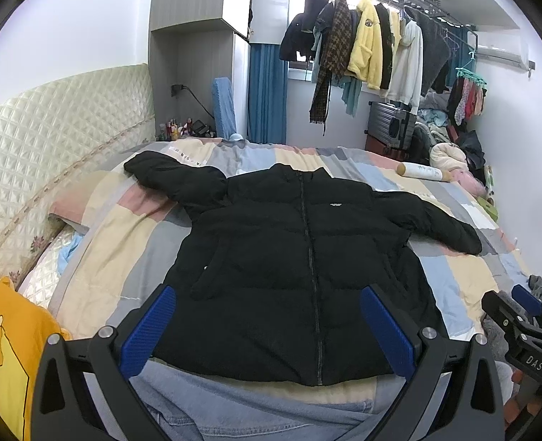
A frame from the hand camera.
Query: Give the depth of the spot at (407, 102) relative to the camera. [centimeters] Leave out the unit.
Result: 121.2
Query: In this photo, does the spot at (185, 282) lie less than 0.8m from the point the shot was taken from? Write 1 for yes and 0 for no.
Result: 1
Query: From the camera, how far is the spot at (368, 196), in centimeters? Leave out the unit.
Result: 64.9
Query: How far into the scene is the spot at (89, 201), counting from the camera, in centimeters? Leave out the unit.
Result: 51.5
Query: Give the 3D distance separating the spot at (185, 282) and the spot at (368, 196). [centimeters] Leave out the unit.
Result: 57.8
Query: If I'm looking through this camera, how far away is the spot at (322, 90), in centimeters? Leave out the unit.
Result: 138.0
